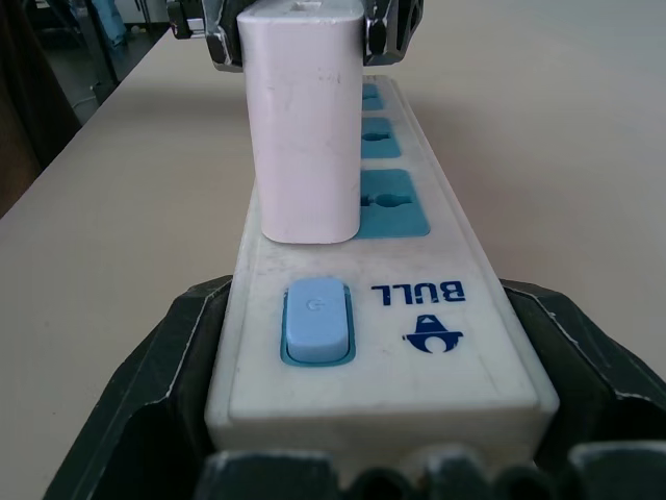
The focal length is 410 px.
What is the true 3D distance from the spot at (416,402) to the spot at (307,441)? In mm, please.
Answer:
Approx. 18 mm.
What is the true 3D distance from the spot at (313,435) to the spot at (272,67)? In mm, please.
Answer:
Approx. 63 mm.
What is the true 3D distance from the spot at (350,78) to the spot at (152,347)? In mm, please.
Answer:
Approx. 58 mm.
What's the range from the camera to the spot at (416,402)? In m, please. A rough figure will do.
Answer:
Approx. 0.06 m.
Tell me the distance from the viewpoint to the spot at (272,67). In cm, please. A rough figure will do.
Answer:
Approx. 7 cm.
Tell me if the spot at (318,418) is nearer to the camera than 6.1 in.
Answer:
Yes.
